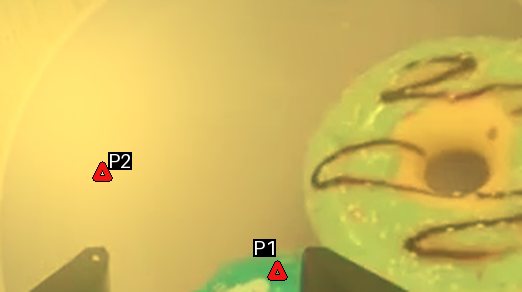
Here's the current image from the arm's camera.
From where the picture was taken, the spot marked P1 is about 18.5cm away.
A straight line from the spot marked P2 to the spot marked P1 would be 8.0cm long.
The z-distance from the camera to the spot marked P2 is 22.4cm.
